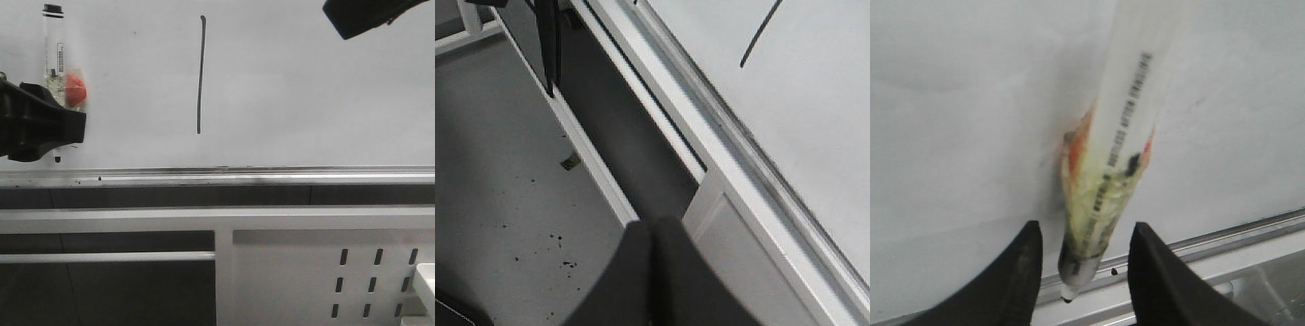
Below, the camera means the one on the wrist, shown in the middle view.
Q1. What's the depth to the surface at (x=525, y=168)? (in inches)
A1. 46.8 inches.

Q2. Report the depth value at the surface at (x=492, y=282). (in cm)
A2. 106.3 centimeters.

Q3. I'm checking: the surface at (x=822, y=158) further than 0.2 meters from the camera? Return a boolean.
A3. True

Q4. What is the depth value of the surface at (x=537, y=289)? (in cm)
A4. 107.3 centimeters.

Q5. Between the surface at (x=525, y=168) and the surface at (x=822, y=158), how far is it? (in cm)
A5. 100.8 centimeters.

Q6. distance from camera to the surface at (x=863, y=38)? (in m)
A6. 0.198 meters.

